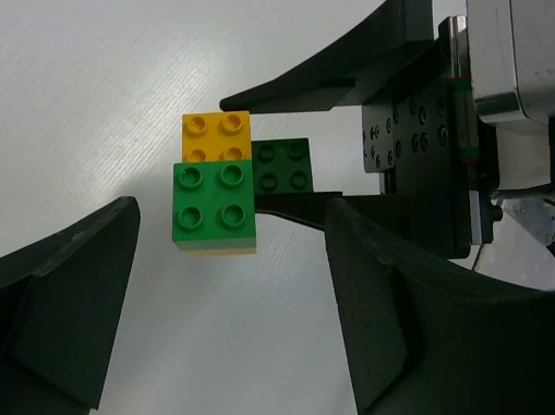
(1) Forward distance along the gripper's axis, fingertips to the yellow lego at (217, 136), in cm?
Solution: 4.8
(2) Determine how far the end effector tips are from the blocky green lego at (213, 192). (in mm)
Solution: 16
